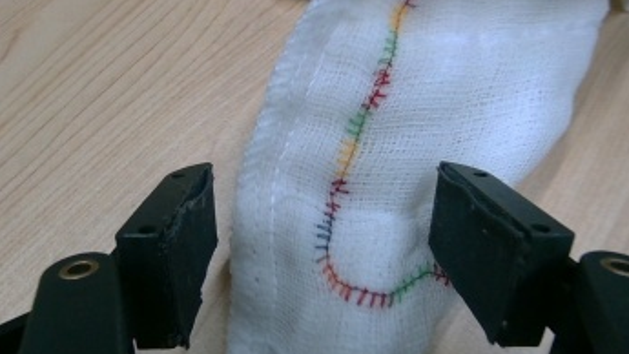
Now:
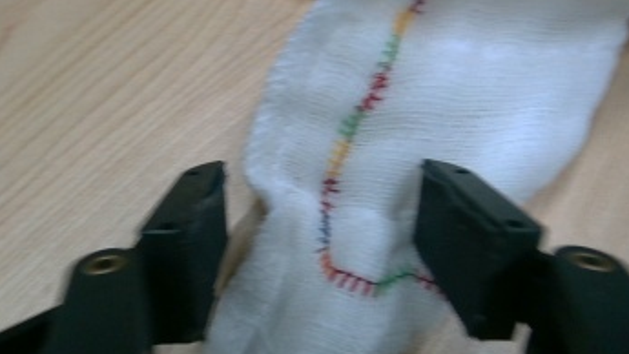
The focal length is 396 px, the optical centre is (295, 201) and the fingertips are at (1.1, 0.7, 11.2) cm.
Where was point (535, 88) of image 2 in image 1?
[531, 70]
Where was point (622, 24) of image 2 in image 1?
out of view
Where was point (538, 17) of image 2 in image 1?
out of view
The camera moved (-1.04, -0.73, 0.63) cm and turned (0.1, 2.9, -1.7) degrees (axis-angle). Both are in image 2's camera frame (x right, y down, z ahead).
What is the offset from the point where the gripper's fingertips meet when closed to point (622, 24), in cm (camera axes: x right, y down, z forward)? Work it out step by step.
In image 1: out of view, so can't triangulate
Depth by eye: about 13.1 cm
Right of the camera = (x - centre x) * depth / focal length = (622 - 295) * 13.1 / 396 = 10.8 cm
Down from the camera = (y - centre y) * depth / focal length = (24 - 201) * 13.1 / 396 = -5.9 cm
From the fingertips = (right, down, depth) - fingertips = (10.8, -5.9, 13.1) - (1.1, 0.7, 11.2) = (9.7, -6.6, 1.9) cm
Between the fingers? no
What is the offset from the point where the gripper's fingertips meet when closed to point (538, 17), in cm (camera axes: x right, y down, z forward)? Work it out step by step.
In image 1: out of view, so can't triangulate
Depth by eye: about 13.1 cm
Right of the camera: about 8.2 cm
Down from the camera: about -6.2 cm
From the fingertips = (right, down, depth) - fingertips = (8.2, -6.2, 13.1) - (1.1, 0.7, 11.2) = (7.1, -6.9, 1.9) cm
Between the fingers? no
